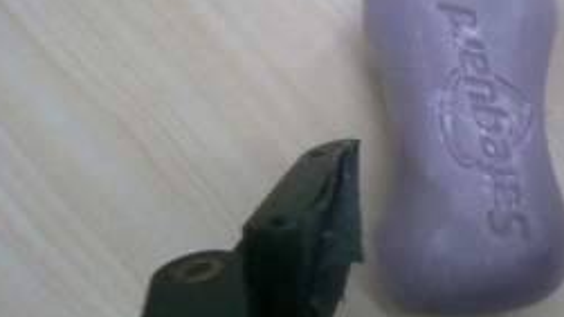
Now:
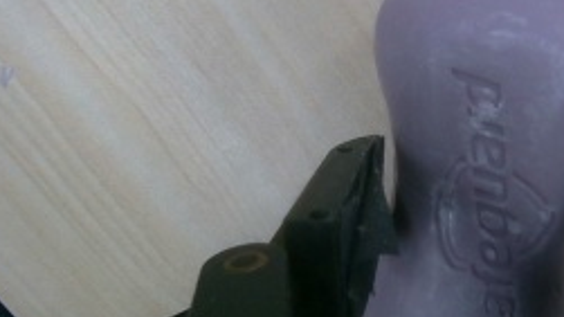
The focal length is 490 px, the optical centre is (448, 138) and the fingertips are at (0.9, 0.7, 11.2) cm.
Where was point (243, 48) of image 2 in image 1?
[233, 56]
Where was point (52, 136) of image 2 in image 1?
[18, 164]
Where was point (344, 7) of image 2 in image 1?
[323, 16]
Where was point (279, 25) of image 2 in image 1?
[266, 34]
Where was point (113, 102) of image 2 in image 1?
[95, 119]
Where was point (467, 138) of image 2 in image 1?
[456, 54]
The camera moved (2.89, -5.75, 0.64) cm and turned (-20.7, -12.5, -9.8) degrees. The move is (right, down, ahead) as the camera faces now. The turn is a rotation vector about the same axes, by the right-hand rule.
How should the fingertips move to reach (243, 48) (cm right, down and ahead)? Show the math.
Same point in image 1: (233, 56)
Lens distortion: small
Corrected for the turn = (233, 56) rotated by (20.7, 12.5, 9.8) degrees = (364, -165)
Parallax in y = -165 - 48 = -213 px
Pixels from centre = -165 - 138 = -303 px
Depth = (focal length × move down - pixels from centre × move ahead) / parallax = (490 × (-5.75) - (-303) × 0.64) / (-213) = (-2817.5 - (-193.92)) / (-213) = -2623.58 / (-213) = 12.3 cm
Right of the camera = (x - centre x) × depth / focal length = (243 - 448) × 12.3 / 490 = -5.1 cm
Down from the camera = (y - centre y) × depth / focal length = (48 - 138) × 12.3 / 490 = -2.3 cm
Offset = (right, down, depth) - fingertips = (-5.1, -2.3, 12.3) - (0.9, 0.7, 11.2) = (-6.0, -3.0, 1.1) cm
If I closed now, would that point be between the fingertips? no
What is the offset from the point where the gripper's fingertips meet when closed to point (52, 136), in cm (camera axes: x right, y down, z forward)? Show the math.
Same point in image 1: (18, 164)
Lens distortion: small
Corrected for the turn = (18, 164) rotated by (20.7, 12.5, 9.8) degrees = (174, -69)
Parallax in y = -69 - 136 = -205 px
Pixels from centre = -69 - 138 = -207 px
Depth = (focal length × move down - pixels from centre × move ahead) / parallax = (490 × (-5.75) - (-207) × 0.64) / (-205) = (-2817.5 - (-132.48)) / (-205) = -2685.02 / (-205) = 13.1 cm
Right of the camera = (x - centre x) × depth / focal length = (52 - 448) × 13.1 / 490 = -10.6 cm
Down from the camera = (y - centre y) × depth / focal length = (136 - 138) × 13.1 / 490 = -0.1 cm
Offset = (right, down, depth) - fingertips = (-10.6, -0.1, 13.1) - (0.9, 0.7, 11.2) = (-11.5, -0.8, 1.9) cm
If I closed now, would that point be between the fingertips? no
